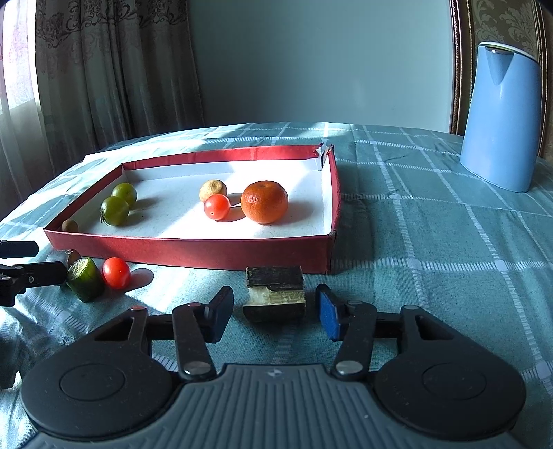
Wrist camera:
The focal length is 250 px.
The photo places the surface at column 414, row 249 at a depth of 7.6 inches.
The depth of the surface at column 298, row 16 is 31.8 inches.
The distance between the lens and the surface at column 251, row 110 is 45.7 inches.
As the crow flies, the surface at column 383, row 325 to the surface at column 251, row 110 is 49.1 inches.
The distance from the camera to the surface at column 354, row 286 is 6.7 inches.
